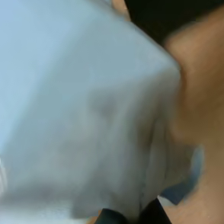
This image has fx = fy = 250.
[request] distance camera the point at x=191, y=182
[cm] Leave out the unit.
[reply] 23.3
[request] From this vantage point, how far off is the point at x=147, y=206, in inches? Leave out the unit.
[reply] 2.9
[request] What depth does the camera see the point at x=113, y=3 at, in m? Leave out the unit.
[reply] 0.207
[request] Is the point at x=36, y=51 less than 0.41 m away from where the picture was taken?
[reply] yes
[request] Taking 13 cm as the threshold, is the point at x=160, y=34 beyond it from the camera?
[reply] yes
